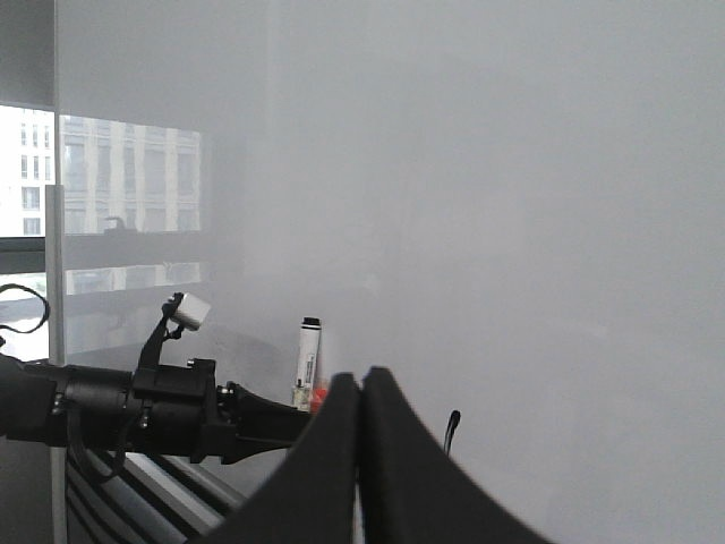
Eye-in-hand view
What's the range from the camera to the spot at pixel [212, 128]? I'd say 55.3 centimeters.
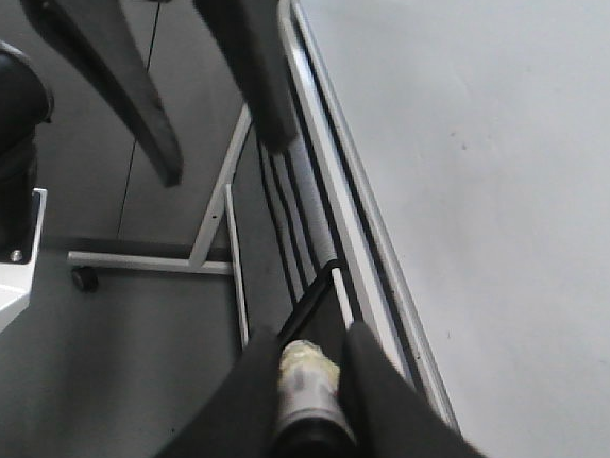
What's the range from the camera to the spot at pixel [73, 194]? I'd say 106.6 centimeters.
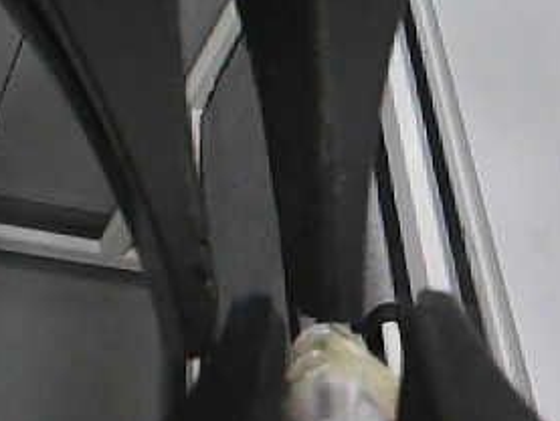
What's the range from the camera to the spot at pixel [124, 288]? I'd say 136.8 centimeters.
